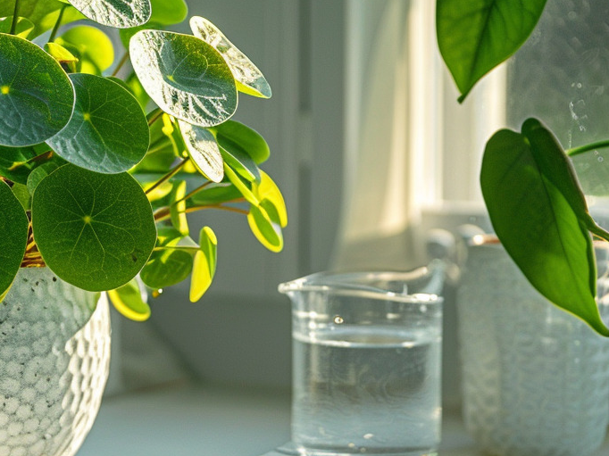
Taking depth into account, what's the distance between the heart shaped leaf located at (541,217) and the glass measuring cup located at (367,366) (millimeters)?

137 mm

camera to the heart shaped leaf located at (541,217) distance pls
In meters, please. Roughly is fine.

0.96 m

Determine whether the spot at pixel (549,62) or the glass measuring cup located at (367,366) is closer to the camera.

the glass measuring cup located at (367,366)

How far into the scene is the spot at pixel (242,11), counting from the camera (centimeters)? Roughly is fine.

140 cm

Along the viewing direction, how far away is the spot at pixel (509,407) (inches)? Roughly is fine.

44 in

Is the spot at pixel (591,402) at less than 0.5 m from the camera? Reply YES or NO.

NO

